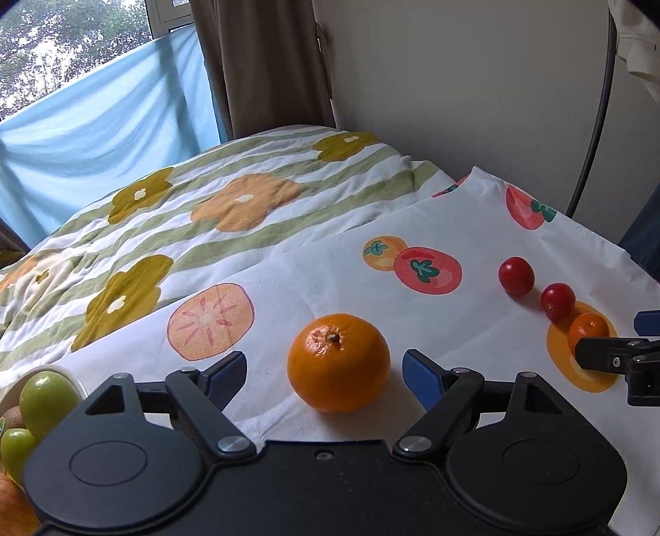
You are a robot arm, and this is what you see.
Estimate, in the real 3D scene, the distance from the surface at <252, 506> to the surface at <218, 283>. About 25 cm
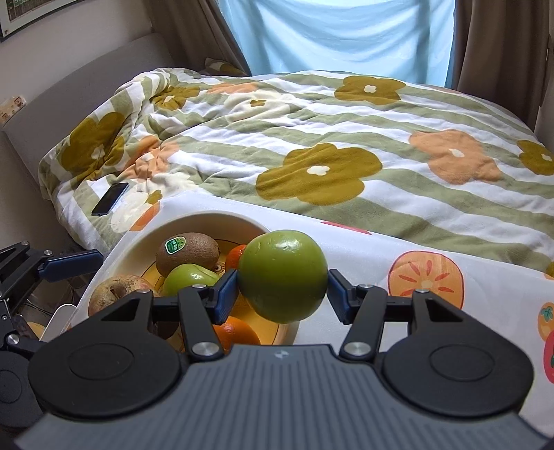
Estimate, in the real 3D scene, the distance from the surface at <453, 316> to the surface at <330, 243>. About 19 cm
